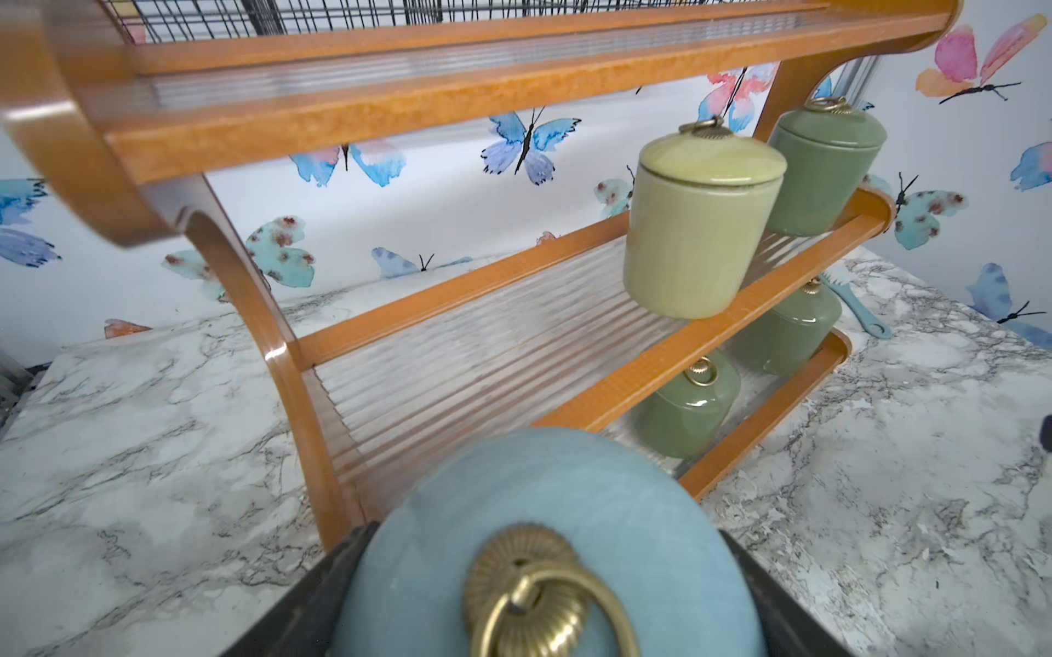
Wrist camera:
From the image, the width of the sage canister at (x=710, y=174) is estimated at 2.9 inches.
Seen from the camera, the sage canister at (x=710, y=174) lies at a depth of 7.4 inches.
